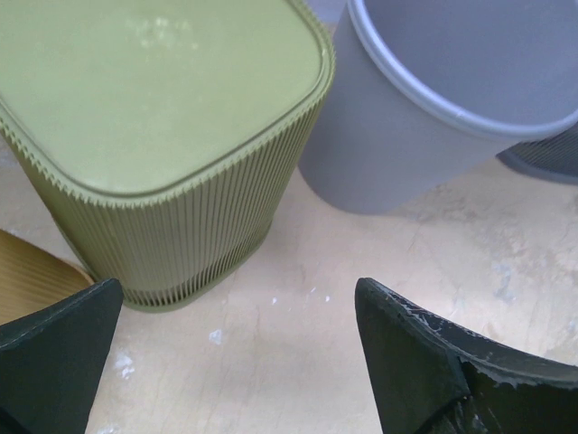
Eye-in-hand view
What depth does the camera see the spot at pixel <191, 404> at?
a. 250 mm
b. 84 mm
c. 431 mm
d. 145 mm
c
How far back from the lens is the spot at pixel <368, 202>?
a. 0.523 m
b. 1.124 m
a
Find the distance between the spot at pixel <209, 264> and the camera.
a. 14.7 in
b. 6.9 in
a
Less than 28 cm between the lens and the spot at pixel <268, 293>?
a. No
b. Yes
a
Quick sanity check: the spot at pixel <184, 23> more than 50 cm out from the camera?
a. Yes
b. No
b
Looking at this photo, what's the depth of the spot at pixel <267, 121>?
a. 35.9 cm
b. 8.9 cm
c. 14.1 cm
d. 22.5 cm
d
